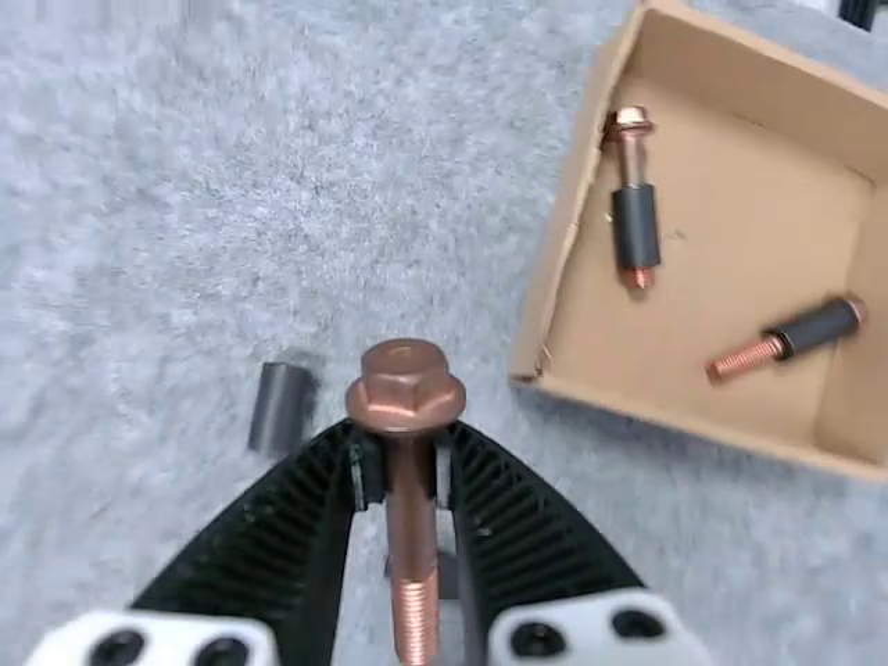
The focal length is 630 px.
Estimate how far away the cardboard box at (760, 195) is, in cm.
23.8
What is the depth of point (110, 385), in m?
0.23
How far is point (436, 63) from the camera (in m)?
0.26
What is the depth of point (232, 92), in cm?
24.2
